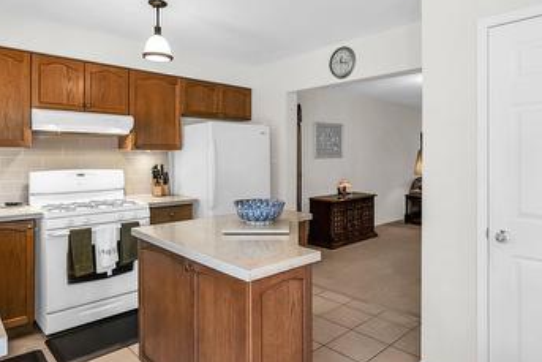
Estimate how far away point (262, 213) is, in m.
2.15
